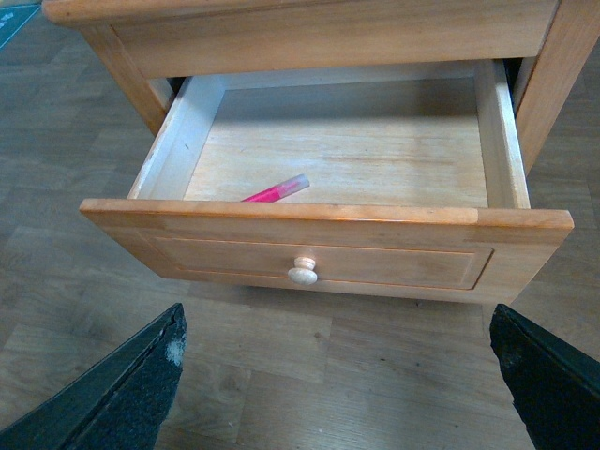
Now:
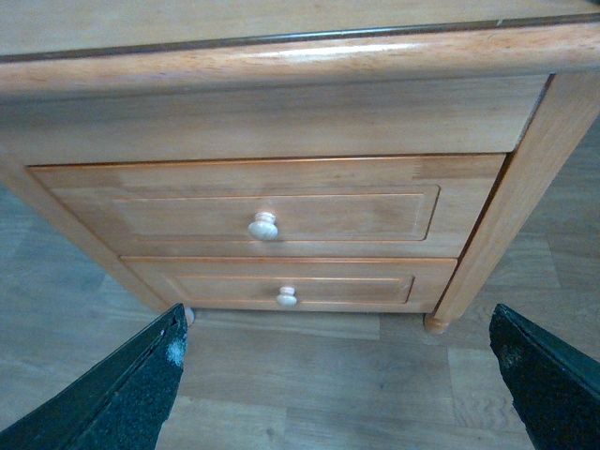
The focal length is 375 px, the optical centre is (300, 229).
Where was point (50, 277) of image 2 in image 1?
hidden
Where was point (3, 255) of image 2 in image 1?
[92, 191]
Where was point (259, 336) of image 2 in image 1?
hidden
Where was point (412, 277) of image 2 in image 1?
hidden
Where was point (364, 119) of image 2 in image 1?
[413, 28]
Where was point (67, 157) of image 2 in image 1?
[180, 71]
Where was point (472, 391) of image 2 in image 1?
hidden
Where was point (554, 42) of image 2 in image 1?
out of view
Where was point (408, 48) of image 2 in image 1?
out of view
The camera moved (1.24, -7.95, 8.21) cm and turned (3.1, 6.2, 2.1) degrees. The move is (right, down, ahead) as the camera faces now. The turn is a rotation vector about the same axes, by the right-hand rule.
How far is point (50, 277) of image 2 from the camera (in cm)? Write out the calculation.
Same point in image 1: hidden, so can't triangulate
Estimated depth ~ 73.1 cm
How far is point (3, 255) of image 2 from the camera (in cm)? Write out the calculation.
Same point in image 1: (92, 191)
Lens distortion: small
Corrected for the turn = (92, 191) rotated by (-3.1, -6.2, -2.1) degrees = (35, 218)
Disparity in y = 218 - 255 = -37 px
Pixels from centre = 218 - 229 = -11 px
Depth = (focal length * move down - pixels from centre * move ahead) / disparity = (375 * (-7.95) - (-11) * 8.21) / (-37) = (-2981.25 - (-90.31)) / (-37) = -2890.94 / (-37) = 78.1 cm
